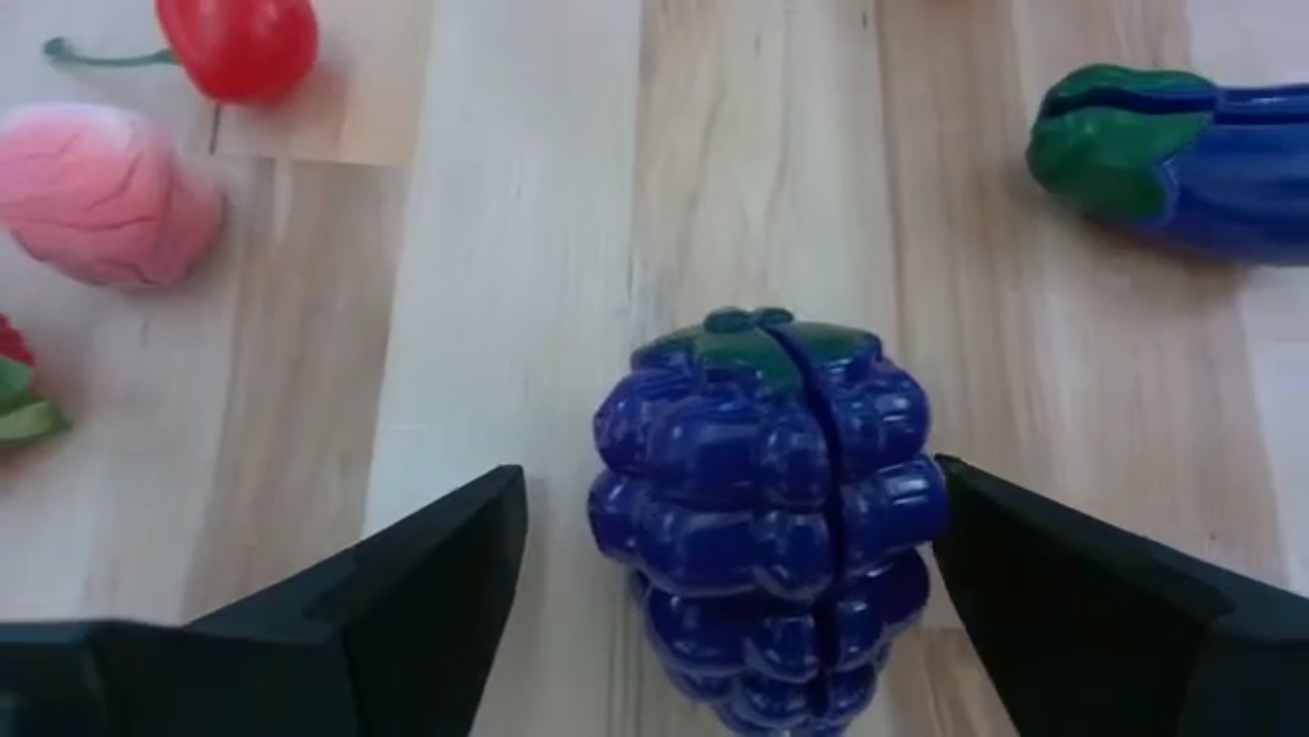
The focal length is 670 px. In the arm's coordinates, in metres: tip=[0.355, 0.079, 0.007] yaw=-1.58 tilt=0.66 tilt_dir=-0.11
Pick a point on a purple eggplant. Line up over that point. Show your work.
Purple eggplant: pixel (1175, 166)
Going straight down, the gripper lands at: (722, 491)
Gap right in the picture ≈ 0.083 m
Gap up in the picture ≈ 0.058 m
Picture right, in the arm's axes = (cos(yaw), sin(yaw)) = (cos(-1.58), sin(-1.58)) = (-0.009, -1.000)
Picture up, in the arm's axes = (-sin(yaw), cos(yaw)) = (1.000, -0.009)
Move = gap right * picture right + gap up * picture up = 0.083 * (-0.009, -1.000) + 0.058 * (1.000, -0.009) = (0.057, -0.084) m
Target = tip + move = (0.355, 0.079) + (0.057, -0.084) = (0.412, -0.005) m
Length of the move = sqrt(0.057^2 + (-0.084)^2) = 0.102 m
Lined up already (within 0.02 m)? 0.102 >= 0.02, so no
